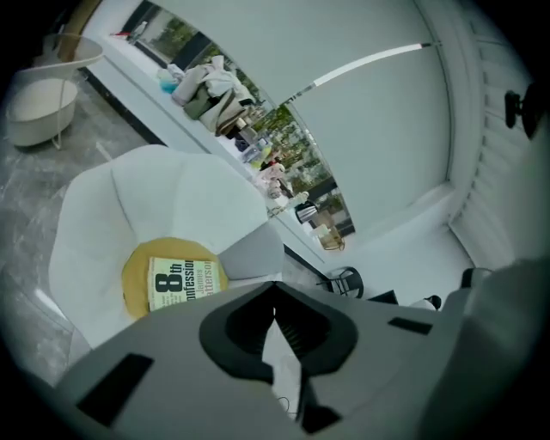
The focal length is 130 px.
**For the point at (391, 168) and the book seen at (182, 284), whose distance to the camera is larger?**
the point at (391, 168)

**Let me know the depth of the point at (289, 219).**
1.101 m

**I want to know how far the point at (207, 265) is from the camera.**
0.423 m

**Is the distance from the camera to the point at (192, 240) greater than the distance to the point at (388, 206)?**
nope

**Which is at less depth: the point at (202, 161) or the point at (182, 283)?**
the point at (182, 283)

**Now find how far the book seen at (182, 284) is from the point at (192, 240).**
0.197 m

